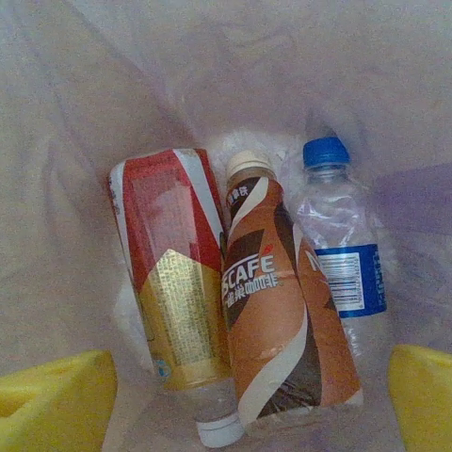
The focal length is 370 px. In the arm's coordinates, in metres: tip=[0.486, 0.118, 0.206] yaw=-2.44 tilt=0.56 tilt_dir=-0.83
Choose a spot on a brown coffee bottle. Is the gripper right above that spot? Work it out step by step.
Brown coffee bottle: at (275, 301)
Where the gripper would land: (255, 330)
Gap right in the image ≈ 0.008 m
Gap up in the image ≈ 0.011 m
Image right, in the arm's axes = (cos(yaw), sin(yaw)) = (cos(-2.44), sin(-2.44)) = (-0.764, -0.645)
Image up, in the arm's axes = (-sin(yaw), cos(yaw)) = (0.645, -0.764)
Move = gap right · image right + gap up · image up = 0.008 · (-0.764, -0.645) + 0.011 · (0.645, -0.764) = (0.001, -0.014) m
Target = tip + move = (0.486, 0.118) + (0.001, -0.014) = (0.487, 0.104) m
Distance to move = √(0.001² + (-0.014)²) = 0.014 m
Lined up (within 0.02 m)? 0.014 < 0.02, so yes
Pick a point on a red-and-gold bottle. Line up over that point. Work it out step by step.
Red-and-gold bottle: at (171, 273)
Where the gripper would land: (255, 330)
Gap right in the image ≈ -0.047 m
Gap up in the image ≈ 0.024 m
Image right, in the arm's axes = (cos(yaw), sin(yaw)) = (cos(-2.44), sin(-2.44)) = (-0.764, -0.645)
Image up, in the arm's axes = (-sin(yaw), cos(yaw)) = (0.645, -0.764)
Move = gap right · image right + gap up · image up = -0.047 · (-0.764, -0.645) + 0.024 · (0.645, -0.764) = (0.051, 0.012) m
Target = tip + move = (0.486, 0.118) + (0.051, 0.012) = (0.537, 0.130) m
Distance to move = √(0.051² + 0.012²) = 0.052 m
Lined up to begin with (within 0.02 m)? 0.052 ≥ 0.02, so no
